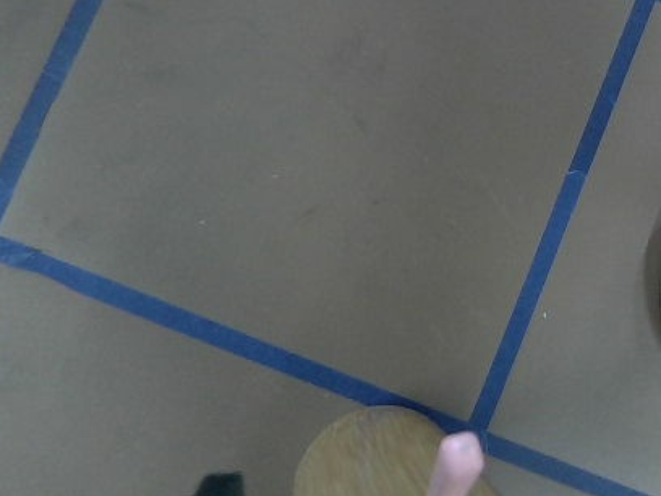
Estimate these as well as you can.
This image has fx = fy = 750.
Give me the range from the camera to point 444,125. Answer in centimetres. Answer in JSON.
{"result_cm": 35.0}
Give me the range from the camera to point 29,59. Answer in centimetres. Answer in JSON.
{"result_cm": 33.6}
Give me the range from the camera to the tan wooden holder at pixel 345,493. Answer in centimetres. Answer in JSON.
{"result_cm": 26.6}
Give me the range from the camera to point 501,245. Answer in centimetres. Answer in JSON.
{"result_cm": 35.4}
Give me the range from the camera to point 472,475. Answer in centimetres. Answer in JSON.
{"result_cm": 14.4}
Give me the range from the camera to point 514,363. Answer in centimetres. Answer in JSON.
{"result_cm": 35.6}
